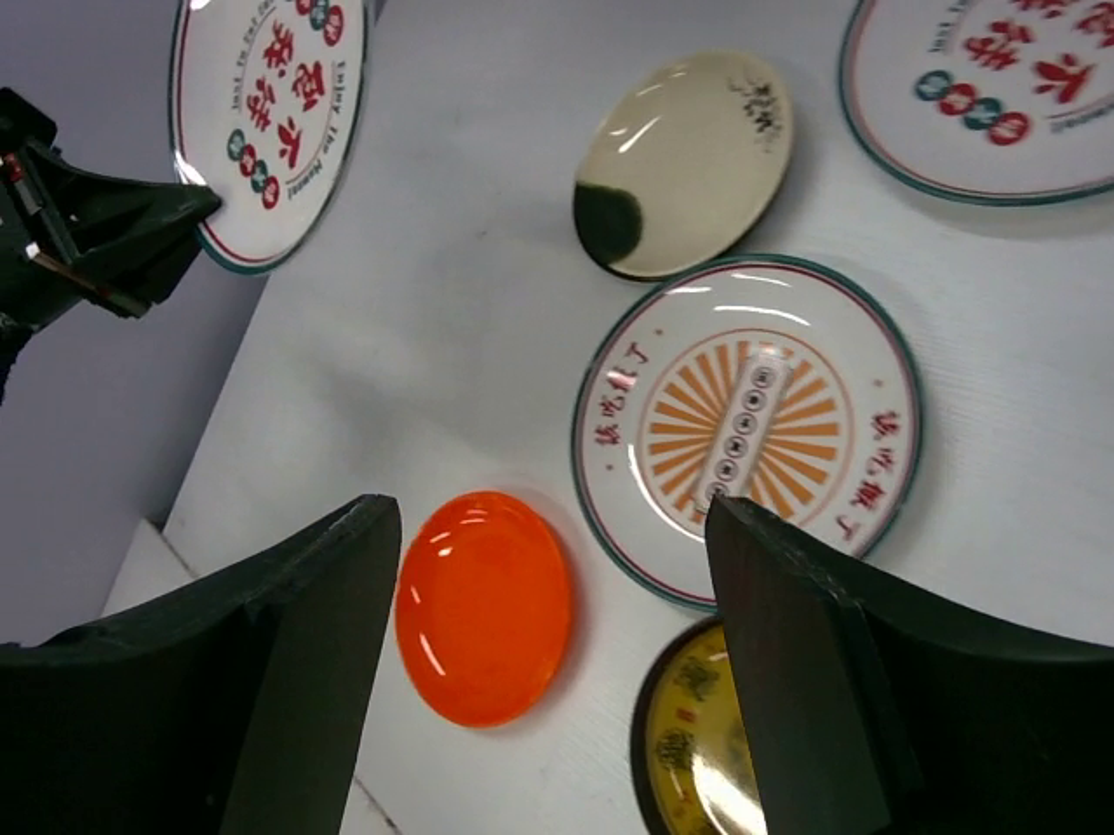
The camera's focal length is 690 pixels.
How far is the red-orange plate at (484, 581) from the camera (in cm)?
43.5
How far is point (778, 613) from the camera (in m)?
0.103
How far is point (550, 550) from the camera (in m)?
0.428
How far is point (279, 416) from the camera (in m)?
0.656
